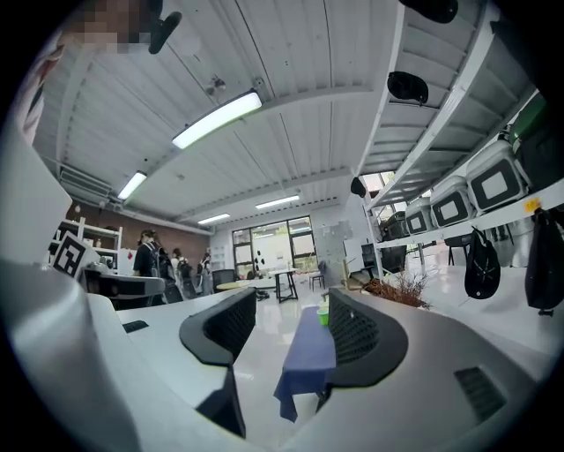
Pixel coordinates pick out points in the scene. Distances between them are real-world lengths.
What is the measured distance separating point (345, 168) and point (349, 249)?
7.786 ft

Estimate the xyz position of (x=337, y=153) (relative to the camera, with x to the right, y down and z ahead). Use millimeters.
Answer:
(999, -1473, 2438)

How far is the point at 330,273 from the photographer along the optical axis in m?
3.853

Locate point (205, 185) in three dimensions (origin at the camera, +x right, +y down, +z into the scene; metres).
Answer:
(-1.955, -0.928, 2.765)

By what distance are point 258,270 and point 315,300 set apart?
2592 millimetres

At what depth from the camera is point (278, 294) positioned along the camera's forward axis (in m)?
3.083

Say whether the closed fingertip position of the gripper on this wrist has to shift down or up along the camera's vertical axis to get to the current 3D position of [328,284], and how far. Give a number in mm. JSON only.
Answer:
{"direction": "down", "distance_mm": 1745}

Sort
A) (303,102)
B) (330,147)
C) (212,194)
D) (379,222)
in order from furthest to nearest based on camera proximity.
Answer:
(379,222) → (212,194) → (330,147) → (303,102)

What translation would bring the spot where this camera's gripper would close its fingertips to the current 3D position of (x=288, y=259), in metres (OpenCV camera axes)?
(-0.005, 1.177, 4.526)

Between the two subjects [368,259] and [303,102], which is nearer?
[303,102]

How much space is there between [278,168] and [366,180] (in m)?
3.973

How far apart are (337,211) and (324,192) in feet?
3.025

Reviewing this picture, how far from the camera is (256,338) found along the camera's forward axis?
1501 mm

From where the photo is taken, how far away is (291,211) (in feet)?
16.111

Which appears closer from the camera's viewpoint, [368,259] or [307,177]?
[307,177]

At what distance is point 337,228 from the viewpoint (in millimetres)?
4153

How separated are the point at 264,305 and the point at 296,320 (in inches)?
46.91

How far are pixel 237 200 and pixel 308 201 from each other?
2476mm

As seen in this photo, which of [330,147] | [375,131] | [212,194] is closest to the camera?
[375,131]

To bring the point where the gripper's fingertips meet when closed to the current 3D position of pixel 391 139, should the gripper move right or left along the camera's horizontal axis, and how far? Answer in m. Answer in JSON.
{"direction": "right", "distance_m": 0.922}

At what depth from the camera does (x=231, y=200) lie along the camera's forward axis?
342.0cm

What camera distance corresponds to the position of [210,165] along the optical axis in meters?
2.203

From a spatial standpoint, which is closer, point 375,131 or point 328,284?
point 375,131

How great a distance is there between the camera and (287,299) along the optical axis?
3.143 metres

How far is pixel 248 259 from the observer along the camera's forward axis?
4.838 metres

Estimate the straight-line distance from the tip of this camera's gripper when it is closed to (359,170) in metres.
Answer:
1.608

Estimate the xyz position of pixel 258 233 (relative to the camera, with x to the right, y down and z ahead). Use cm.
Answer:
(-116.8, 31.5, 504.3)
